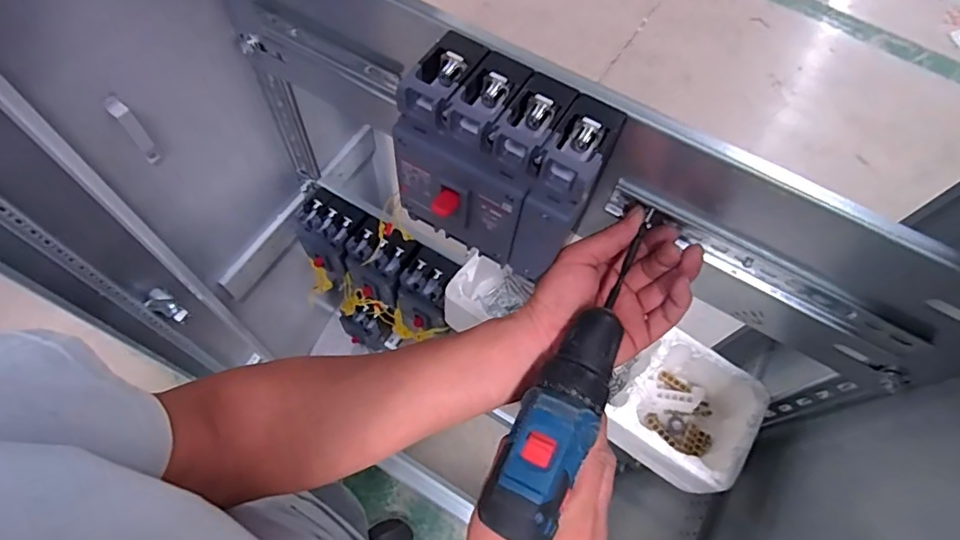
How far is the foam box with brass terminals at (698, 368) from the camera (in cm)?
56.8
